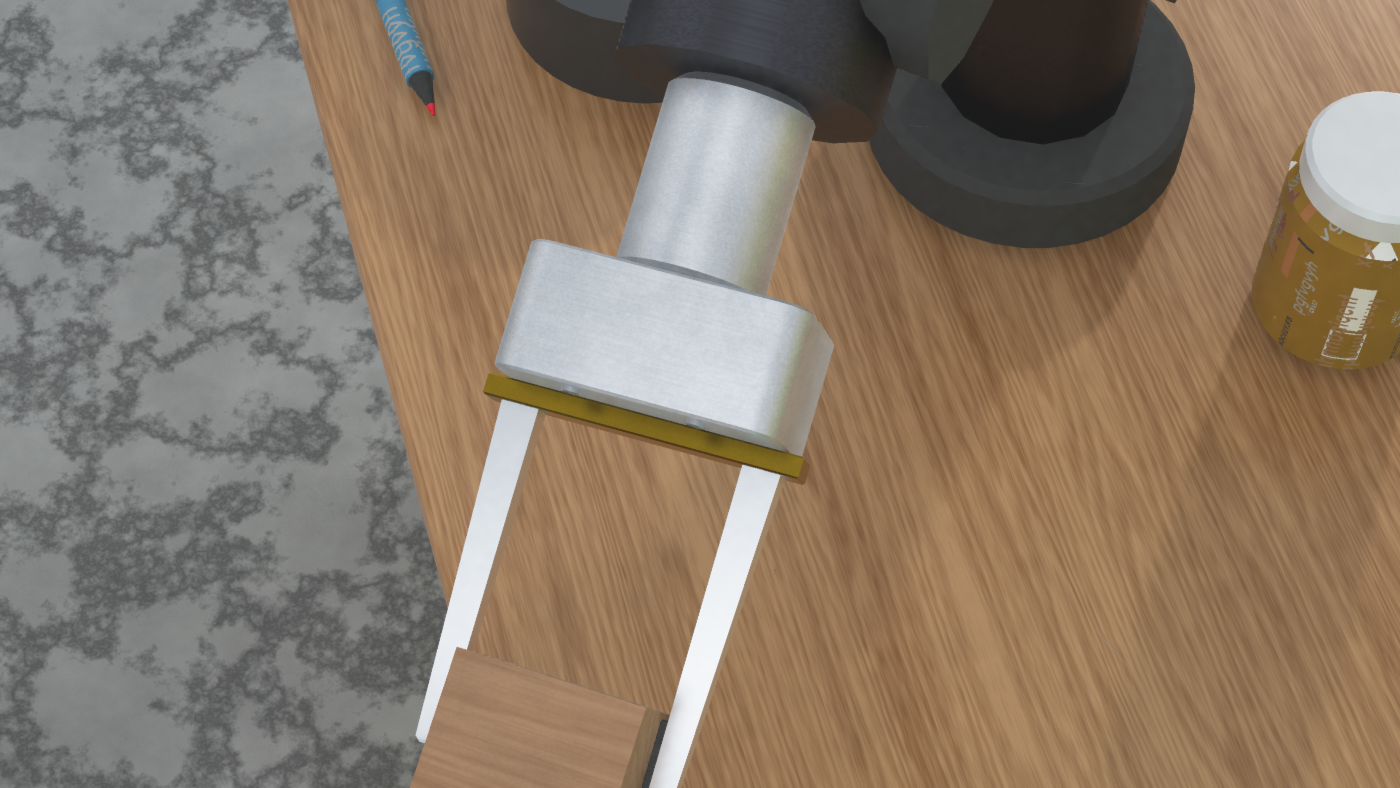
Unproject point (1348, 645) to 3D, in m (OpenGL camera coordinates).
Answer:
(0.228, -0.088, -0.939)

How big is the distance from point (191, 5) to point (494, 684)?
1353mm

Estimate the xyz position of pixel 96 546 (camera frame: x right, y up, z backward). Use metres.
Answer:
(-0.383, -0.097, -1.695)

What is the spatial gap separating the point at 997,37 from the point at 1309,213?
0.423 feet

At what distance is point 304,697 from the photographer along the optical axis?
1.639m

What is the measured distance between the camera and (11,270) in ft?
5.937

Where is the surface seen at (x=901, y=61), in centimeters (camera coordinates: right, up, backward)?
(5.3, 8.8, -70.4)

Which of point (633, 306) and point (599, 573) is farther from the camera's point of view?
point (599, 573)

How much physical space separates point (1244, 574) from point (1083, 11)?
0.685 feet

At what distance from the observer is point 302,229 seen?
1.832 metres

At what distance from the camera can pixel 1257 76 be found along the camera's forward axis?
107.8cm

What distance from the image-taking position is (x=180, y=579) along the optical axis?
66.25 inches

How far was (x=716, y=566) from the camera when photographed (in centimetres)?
68.9

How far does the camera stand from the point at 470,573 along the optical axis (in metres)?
0.701

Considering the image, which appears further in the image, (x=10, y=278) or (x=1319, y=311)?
(x=10, y=278)

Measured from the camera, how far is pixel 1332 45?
1.087 metres

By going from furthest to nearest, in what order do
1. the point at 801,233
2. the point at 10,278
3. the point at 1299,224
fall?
the point at 10,278, the point at 801,233, the point at 1299,224

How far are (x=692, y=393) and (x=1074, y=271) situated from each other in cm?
38.3

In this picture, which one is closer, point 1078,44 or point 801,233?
point 1078,44

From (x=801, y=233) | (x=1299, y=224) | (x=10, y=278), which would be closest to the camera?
(x=1299, y=224)

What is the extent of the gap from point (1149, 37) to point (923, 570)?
241 mm

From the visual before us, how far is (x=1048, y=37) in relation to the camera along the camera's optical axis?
96.3 cm

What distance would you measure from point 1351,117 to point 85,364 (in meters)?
1.045
